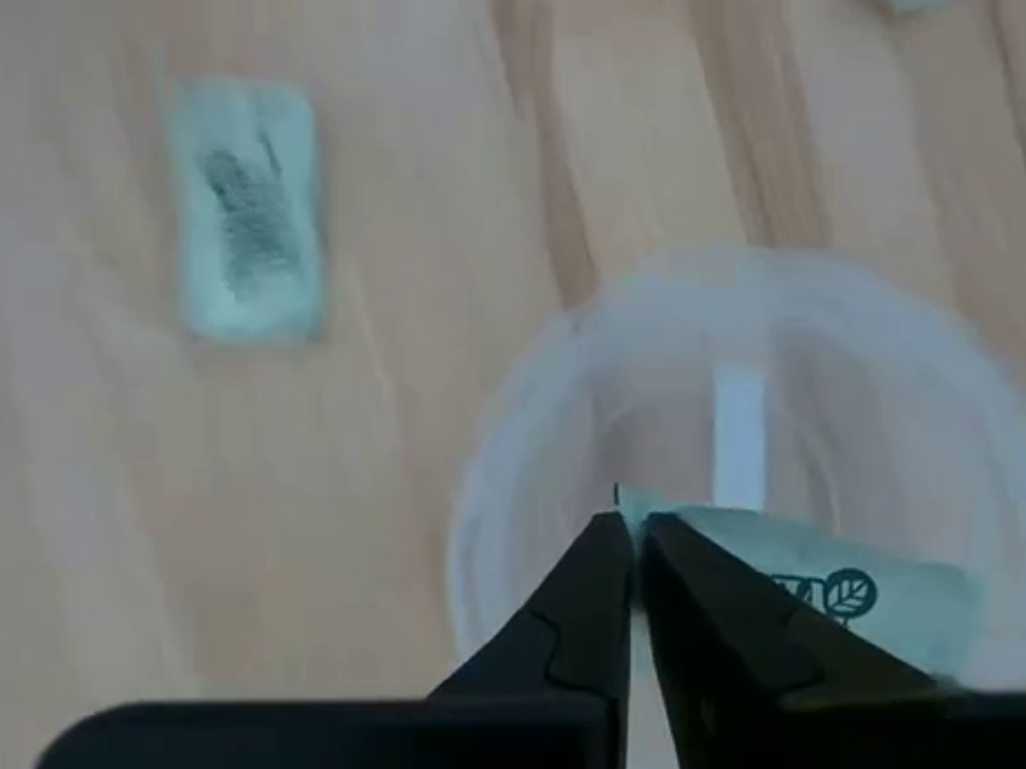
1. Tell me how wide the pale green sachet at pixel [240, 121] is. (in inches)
Just about 1.3 inches.
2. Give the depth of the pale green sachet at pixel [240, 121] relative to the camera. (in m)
Around 0.174 meters.
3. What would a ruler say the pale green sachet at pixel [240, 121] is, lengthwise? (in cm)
It measures roughly 6.5 centimeters.
